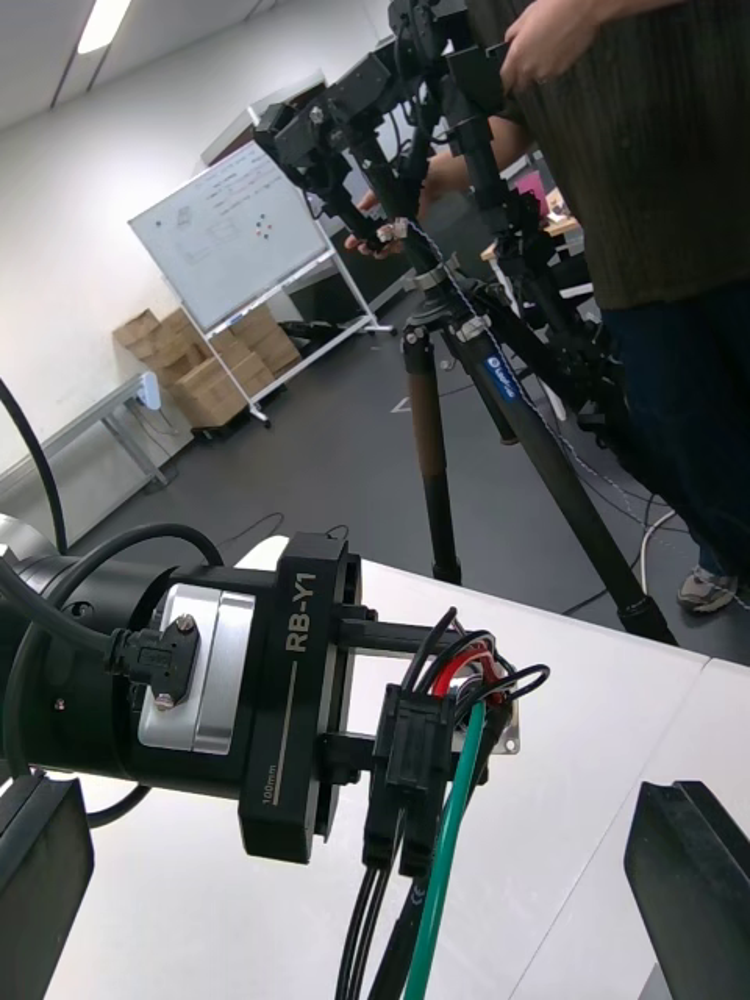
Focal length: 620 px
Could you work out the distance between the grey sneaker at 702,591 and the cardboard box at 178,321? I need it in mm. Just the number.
4290
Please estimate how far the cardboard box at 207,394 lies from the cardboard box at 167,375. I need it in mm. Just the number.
356
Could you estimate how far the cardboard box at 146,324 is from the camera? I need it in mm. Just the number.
4609
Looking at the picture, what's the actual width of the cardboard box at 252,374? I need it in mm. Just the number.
254
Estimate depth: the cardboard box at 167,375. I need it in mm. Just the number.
4802
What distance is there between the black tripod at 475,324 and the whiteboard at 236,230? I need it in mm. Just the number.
4319
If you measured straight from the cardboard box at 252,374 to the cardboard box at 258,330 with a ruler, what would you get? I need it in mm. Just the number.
369
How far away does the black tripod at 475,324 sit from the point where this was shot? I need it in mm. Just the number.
766
